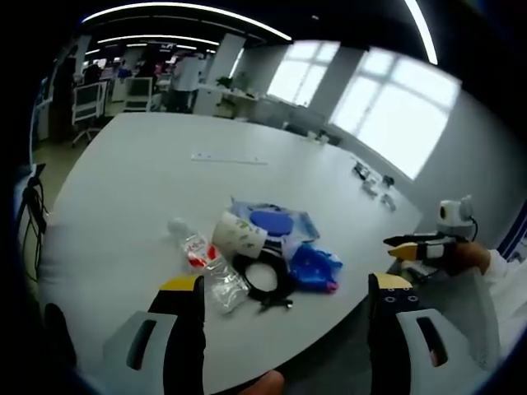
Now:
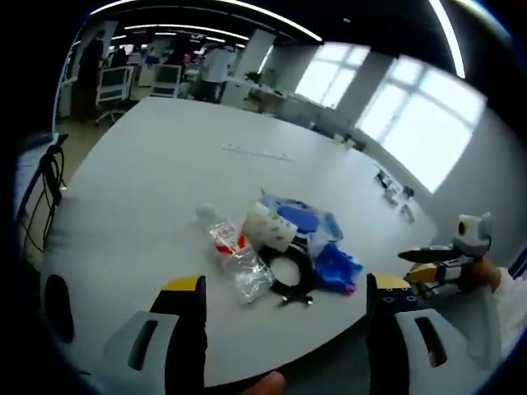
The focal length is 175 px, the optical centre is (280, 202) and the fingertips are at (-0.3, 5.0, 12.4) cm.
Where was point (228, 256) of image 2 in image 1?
[201, 269]
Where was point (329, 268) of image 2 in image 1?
[307, 269]
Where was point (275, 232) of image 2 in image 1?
[244, 240]
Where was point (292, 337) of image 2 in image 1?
[276, 342]
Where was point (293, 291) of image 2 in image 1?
[271, 296]
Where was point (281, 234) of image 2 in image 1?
[250, 242]
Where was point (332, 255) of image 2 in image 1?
[308, 255]
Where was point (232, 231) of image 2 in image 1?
[202, 243]
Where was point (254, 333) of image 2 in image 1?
[237, 341]
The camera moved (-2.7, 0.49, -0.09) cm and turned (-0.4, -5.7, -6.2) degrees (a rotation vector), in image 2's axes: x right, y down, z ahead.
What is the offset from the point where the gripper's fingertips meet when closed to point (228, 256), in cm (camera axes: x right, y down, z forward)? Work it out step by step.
In image 1: (201, 269)
Lens distortion: too large to triangulate
Depth by eye ≈ 22.2 cm
Right of the camera ≈ -7.0 cm
Down from the camera ≈ 7.3 cm
From the fingertips = (right, down, depth) - fingertips = (-7.0, 7.3, 22.2) - (-0.3, 5.0, 12.4) = (-6.7, 2.3, 9.8) cm
Would closing now pinch that exact spot? no
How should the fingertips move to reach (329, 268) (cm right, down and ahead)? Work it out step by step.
In image 1: (307, 269)
Lens distortion: too large to triangulate
Depth by eye ≈ 31.8 cm
Right of the camera ≈ 9.7 cm
Down from the camera ≈ 13.0 cm
From the fingertips = (right, down, depth) - fingertips = (9.7, 13.0, 31.8) - (-0.3, 5.0, 12.4) = (10.0, 8.0, 19.4) cm
Would closing now pinch that exact spot? no
